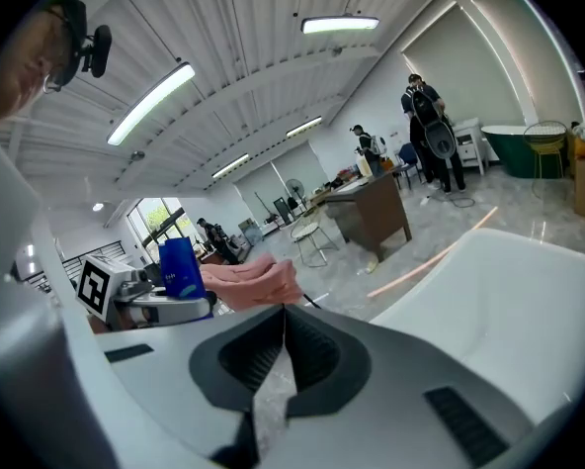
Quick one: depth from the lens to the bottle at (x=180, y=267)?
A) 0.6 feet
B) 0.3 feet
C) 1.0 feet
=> A)
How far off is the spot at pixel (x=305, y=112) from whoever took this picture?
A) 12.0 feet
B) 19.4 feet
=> A)
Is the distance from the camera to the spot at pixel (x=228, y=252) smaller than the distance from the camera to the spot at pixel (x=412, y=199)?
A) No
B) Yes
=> A)
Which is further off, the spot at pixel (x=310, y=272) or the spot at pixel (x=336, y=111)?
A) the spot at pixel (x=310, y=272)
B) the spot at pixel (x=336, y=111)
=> B)
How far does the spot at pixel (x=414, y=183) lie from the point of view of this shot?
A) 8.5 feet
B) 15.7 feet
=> A)
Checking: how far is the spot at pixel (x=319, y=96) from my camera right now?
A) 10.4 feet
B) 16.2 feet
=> A)
